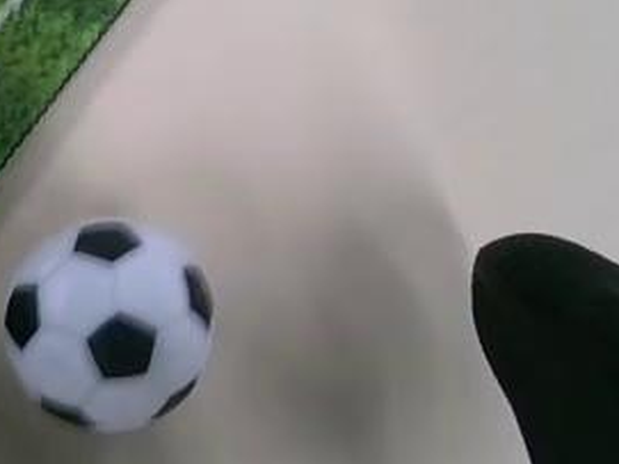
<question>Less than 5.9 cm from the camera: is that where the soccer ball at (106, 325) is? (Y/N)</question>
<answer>N</answer>
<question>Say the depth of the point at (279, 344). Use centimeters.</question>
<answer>11.7</answer>
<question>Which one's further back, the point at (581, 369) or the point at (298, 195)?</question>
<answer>point at (298, 195)</answer>
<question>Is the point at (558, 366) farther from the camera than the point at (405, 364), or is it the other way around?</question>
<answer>point at (405, 364)</answer>
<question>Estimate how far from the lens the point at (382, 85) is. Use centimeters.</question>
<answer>13.8</answer>
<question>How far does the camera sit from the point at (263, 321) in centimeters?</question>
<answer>11.7</answer>
